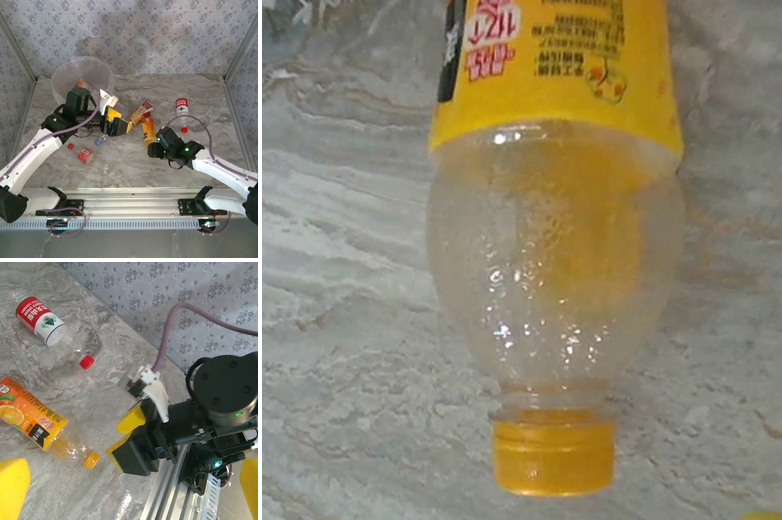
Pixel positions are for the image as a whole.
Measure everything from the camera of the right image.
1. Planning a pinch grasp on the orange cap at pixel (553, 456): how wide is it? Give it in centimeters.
Best guess: 2 centimeters.
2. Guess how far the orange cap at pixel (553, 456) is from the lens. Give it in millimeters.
The camera is 143 millimeters from the orange cap at pixel (553, 456).
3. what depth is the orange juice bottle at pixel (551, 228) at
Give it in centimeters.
The orange juice bottle at pixel (551, 228) sits about 13 centimeters away.
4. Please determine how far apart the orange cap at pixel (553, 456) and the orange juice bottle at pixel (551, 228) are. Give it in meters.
~0.05 meters
